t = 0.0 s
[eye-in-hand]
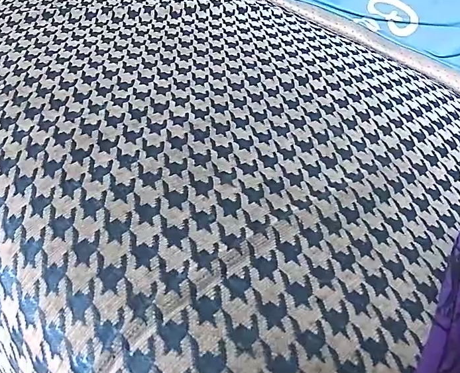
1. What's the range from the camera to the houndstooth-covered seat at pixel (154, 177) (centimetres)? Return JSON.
{"value_cm": 31.0}
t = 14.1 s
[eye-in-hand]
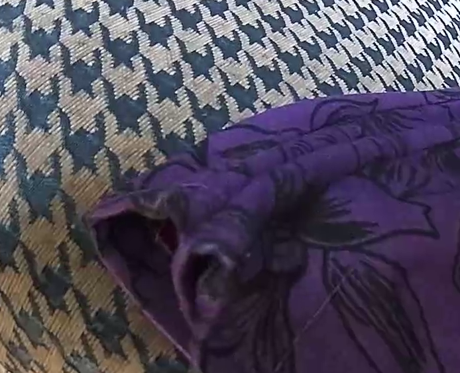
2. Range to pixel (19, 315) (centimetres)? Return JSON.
{"value_cm": 16.3}
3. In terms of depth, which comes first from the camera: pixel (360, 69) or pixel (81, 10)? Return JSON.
{"value": "pixel (81, 10)"}
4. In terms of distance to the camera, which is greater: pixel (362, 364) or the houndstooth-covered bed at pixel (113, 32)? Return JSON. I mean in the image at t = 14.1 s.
{"value": "houndstooth-covered bed at pixel (113, 32)"}
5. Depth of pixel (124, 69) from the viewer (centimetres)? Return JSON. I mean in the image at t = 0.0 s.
{"value_cm": 43.6}
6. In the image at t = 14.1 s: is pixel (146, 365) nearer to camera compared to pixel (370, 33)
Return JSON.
{"value": true}
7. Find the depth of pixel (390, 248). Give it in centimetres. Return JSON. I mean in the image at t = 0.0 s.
{"value_cm": 29.9}
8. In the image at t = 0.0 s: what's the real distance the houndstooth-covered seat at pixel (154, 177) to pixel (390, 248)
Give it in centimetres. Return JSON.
{"value_cm": 15.6}
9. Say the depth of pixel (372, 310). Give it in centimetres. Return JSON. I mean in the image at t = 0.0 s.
{"value_cm": 24.9}
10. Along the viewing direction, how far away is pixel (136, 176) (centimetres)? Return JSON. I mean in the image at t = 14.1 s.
{"value_cm": 16.4}
